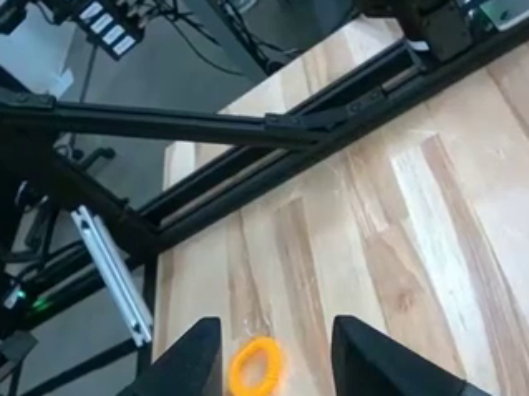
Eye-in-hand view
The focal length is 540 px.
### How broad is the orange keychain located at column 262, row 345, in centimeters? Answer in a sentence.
A gripper closing on the orange keychain located at column 262, row 345 needs an opening of about 5.3 cm.

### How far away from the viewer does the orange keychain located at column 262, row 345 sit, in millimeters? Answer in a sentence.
From the viewpoint of this photo, the orange keychain located at column 262, row 345 is 438 mm away.

